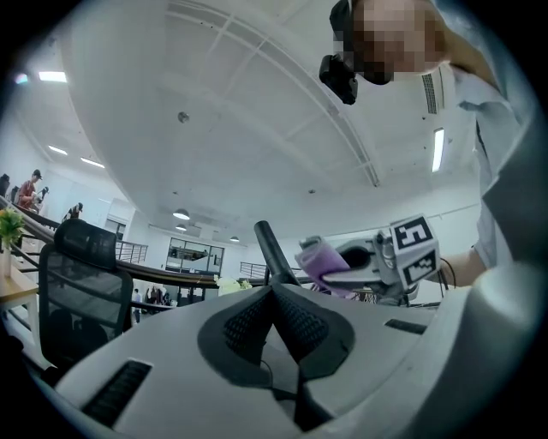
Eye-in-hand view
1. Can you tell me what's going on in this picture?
A wide, low view looks past dark gripper jaws at a person with a blurred face and head-mounted gear, near a device with black-and-white square markers and something purple at its tip, with a black mesh chair on the left.
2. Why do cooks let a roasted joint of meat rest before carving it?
Resting helps the meat hold on to its juices, so less runs out when it is sliced.
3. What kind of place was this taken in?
It looks like a large indoor office or lab space with white walls and a high white ceiling.
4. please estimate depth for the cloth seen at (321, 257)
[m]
0.19 m
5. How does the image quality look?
Strong fisheye distortion, dark corners, slightly soft detail
